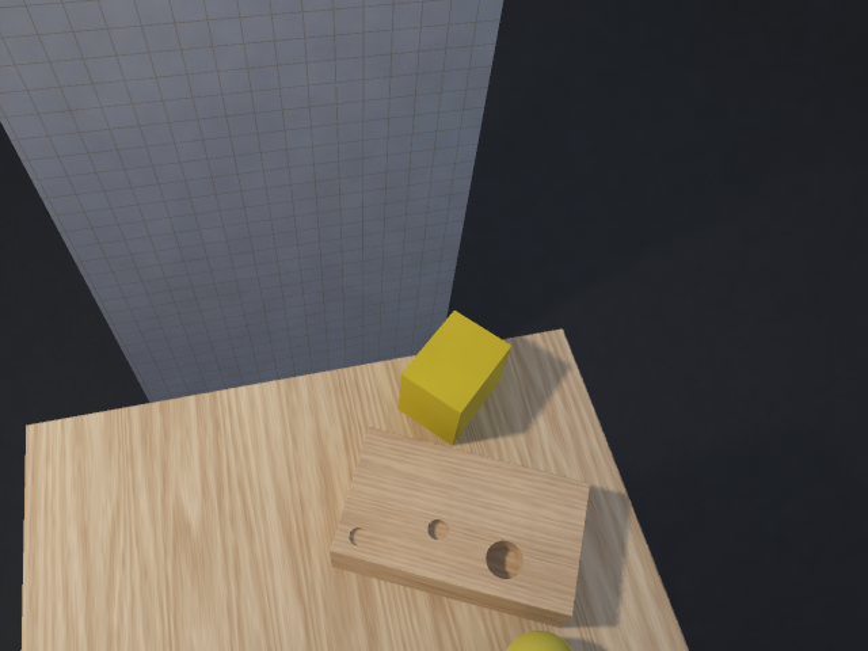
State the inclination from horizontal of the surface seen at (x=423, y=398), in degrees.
About 89°.
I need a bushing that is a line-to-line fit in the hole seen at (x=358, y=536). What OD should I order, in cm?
About 1.5 cm.
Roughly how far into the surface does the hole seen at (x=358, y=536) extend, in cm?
About 0.4 cm.
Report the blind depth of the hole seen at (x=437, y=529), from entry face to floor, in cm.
About 0.7 cm.
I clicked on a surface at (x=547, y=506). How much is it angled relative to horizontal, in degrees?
About 0°.
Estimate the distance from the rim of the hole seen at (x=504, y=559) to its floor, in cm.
About 1.9 cm.
